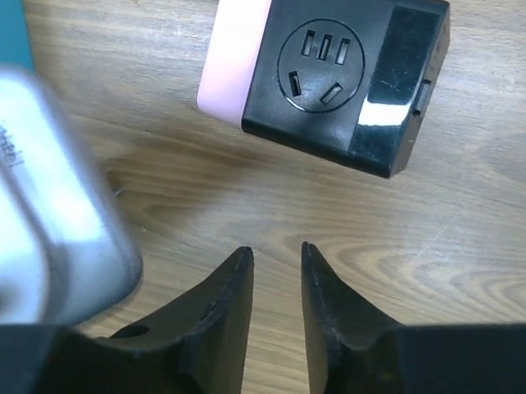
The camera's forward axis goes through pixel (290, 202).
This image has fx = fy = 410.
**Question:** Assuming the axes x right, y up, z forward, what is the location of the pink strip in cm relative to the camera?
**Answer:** (-2.2, 6.1, 15.7)

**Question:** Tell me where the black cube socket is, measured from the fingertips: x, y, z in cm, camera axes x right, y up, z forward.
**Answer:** (2.4, 6.3, -1.3)

